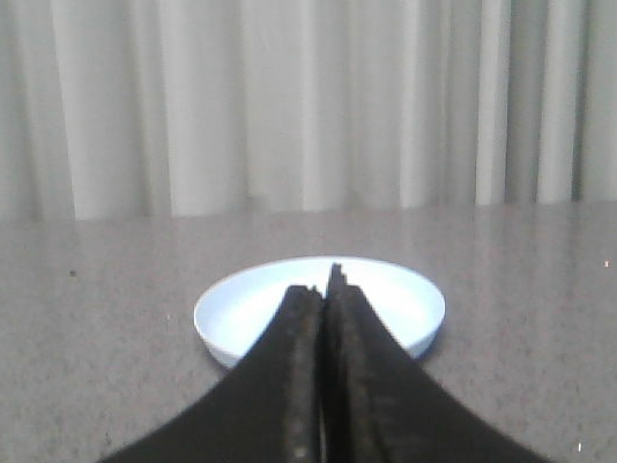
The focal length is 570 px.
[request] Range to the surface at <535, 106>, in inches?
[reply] 29.6 inches
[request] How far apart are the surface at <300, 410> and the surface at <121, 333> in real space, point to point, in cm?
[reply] 40.2 centimeters
